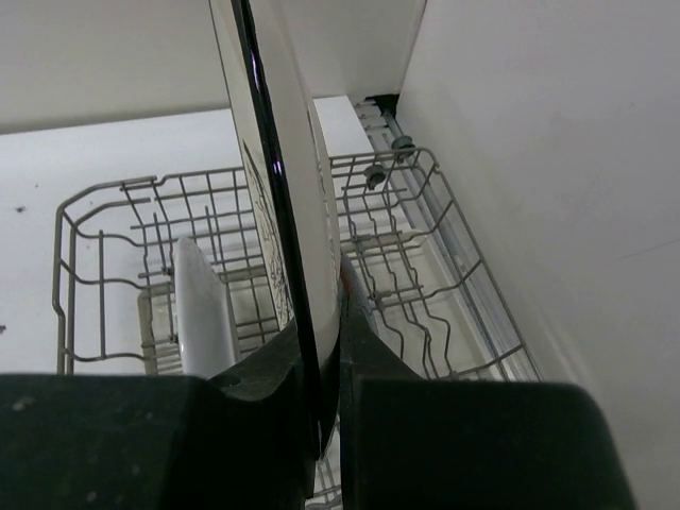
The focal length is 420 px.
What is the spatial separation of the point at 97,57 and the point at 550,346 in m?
0.722

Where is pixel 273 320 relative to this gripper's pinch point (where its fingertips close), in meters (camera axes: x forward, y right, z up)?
(0.339, -0.083, -0.061)

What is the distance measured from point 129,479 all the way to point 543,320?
579 millimetres

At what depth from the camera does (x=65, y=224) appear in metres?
0.521

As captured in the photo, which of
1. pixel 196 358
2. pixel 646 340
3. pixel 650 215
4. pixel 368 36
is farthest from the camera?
pixel 368 36

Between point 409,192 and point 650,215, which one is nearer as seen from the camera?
point 650,215

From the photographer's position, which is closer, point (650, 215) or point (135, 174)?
point (650, 215)

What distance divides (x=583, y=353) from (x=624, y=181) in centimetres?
20.7

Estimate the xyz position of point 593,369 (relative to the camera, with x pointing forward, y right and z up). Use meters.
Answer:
(0.474, 0.280, -0.134)

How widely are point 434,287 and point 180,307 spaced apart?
358 millimetres

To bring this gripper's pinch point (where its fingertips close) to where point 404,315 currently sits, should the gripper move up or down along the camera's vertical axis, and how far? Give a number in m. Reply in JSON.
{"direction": "down", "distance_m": 0.059}

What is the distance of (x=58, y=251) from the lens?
1.291ft

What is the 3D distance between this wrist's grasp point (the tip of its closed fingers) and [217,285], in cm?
19.8

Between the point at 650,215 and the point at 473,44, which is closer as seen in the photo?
the point at 650,215

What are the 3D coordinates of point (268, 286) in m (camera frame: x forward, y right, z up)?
(0.508, -0.099, -0.042)

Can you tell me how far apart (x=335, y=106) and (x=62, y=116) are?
1.425ft

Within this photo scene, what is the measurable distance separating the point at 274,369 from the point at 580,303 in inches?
18.94

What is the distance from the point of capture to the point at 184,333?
0.826 ft

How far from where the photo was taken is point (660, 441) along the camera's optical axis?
1.353ft

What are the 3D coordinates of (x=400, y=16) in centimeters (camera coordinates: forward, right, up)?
(65.8, 8.1, 37.4)

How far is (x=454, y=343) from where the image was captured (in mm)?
510

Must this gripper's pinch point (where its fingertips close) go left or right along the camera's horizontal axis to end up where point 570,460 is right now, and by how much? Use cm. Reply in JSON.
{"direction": "right", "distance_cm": 2.2}

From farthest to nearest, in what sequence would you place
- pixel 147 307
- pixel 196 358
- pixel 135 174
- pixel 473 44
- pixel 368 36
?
pixel 368 36 → pixel 135 174 → pixel 473 44 → pixel 147 307 → pixel 196 358

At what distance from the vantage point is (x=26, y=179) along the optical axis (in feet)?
1.907

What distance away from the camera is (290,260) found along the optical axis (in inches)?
3.72

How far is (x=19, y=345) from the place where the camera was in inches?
18.64

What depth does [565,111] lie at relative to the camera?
1.438 feet
